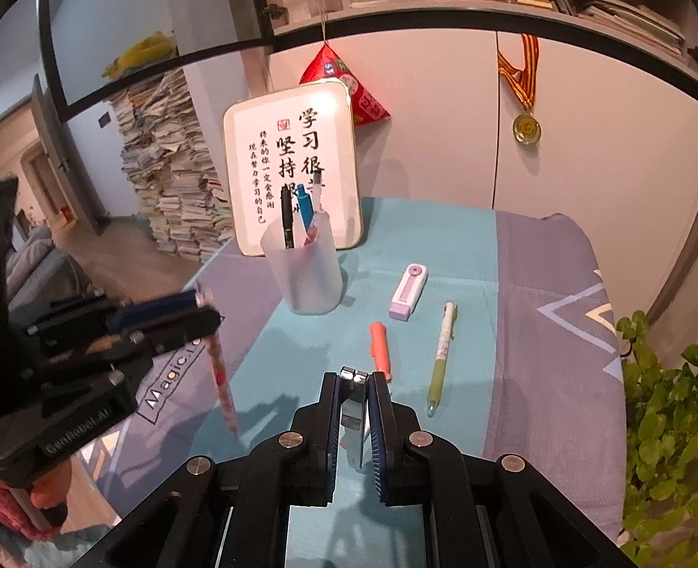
Q: Quick one: depth of point (170, 235)?
A) 703.2cm
B) 143.5cm
C) 414.0cm
D) 243.7cm
A: B
Q: From where this photo was taken, how far away is point (485, 466)?
A) 6.5cm
B) 9.6cm
A: A
Q: Estimate the camera's range to point (242, 284).
A) 40.3cm
B) 60.4cm
A: A
